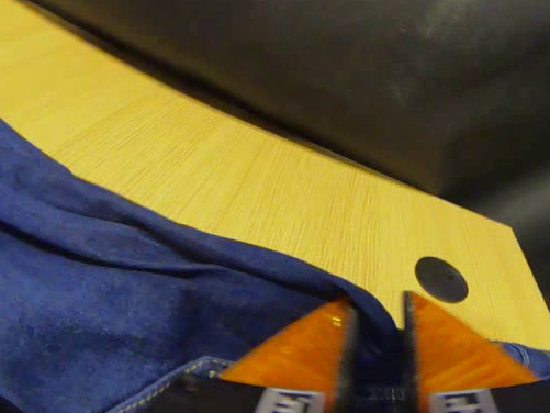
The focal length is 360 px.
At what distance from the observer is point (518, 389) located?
2.44 inches

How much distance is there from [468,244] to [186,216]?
0.268m

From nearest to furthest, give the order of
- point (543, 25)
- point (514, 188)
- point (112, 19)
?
point (543, 25)
point (112, 19)
point (514, 188)

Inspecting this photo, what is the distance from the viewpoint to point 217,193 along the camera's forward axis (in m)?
0.255

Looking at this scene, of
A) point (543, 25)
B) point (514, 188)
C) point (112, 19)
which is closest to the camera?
point (543, 25)

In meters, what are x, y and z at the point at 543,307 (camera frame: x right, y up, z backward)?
(0.249, -0.131, -0.262)

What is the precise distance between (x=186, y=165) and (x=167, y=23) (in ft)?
0.508

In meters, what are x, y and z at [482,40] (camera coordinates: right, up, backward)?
(0.174, 0.163, -0.231)

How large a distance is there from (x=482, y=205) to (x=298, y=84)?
0.300m

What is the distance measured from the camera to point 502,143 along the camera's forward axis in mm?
321

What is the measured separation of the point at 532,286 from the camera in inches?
11.21

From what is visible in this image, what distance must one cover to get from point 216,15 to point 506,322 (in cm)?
38.9

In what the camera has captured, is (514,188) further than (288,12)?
Yes

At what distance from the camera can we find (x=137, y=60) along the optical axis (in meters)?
0.346

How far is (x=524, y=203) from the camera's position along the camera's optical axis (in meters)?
0.396

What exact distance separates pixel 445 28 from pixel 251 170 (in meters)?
0.215

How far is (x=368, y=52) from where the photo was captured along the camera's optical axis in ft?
0.867

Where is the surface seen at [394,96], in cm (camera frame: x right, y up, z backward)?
(10.8, 11.5, -29.3)

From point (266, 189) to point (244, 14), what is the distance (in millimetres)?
169

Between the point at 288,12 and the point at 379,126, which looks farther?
the point at 379,126

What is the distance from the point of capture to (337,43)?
0.265 metres

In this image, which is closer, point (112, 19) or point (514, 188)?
point (112, 19)

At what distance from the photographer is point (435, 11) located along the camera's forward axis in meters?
0.222
